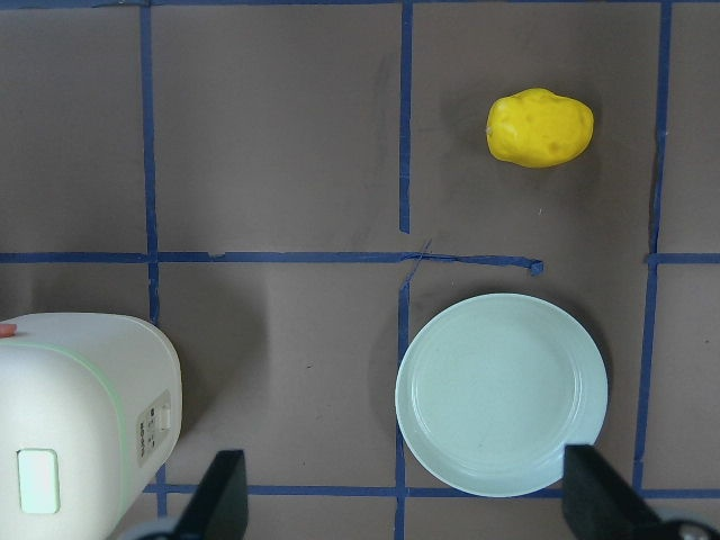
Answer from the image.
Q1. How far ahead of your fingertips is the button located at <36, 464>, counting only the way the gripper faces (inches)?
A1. ~6.9 inches

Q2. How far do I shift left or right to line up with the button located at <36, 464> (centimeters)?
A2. left 22.8 centimeters

